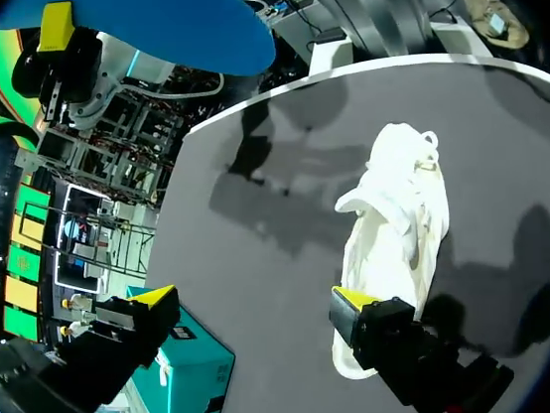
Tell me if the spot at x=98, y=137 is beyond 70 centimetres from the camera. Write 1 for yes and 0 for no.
1

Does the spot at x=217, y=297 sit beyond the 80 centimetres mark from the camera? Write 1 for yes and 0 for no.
0

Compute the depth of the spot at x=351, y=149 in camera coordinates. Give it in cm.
31.2

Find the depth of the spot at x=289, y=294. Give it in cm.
30.9

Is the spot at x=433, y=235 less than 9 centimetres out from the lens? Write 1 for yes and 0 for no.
0

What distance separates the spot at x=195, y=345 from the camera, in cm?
32.5

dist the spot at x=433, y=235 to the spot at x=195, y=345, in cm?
43.1

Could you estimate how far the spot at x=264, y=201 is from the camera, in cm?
40.3

